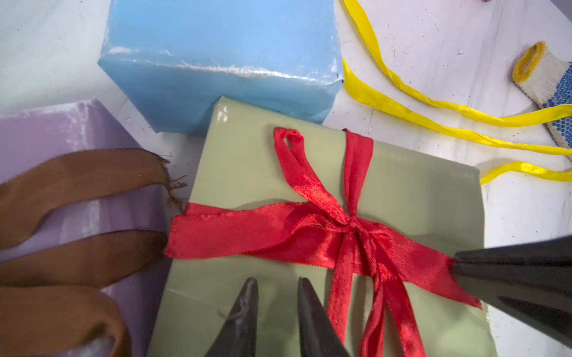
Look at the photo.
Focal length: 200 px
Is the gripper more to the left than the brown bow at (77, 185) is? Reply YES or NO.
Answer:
NO
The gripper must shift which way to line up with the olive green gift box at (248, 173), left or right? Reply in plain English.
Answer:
Measured against the claw, the olive green gift box at (248, 173) lies left.
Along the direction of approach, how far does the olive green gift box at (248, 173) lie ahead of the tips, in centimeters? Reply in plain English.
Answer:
Only counting the approach direction, the olive green gift box at (248, 173) is forward of the fingertip plane by 3.6 centimeters.
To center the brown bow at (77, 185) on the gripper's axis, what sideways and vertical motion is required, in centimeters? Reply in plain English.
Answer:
In the tool frame, pointing the fingers straight at the brown bow at (77, 185) calls for a shift of 8.4 centimeters left and 4.7 centimeters up.
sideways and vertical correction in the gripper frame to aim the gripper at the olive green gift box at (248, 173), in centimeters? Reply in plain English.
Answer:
The in-plane displacement from the gripper axis to the olive green gift box at (248, 173) amounts to 1.8 centimeters left and 4.0 centimeters up.
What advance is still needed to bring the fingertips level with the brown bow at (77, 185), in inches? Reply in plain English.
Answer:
Along where the gripper points, the separation between its tips and the brown bow at (77, 185) is 0.4 inches.
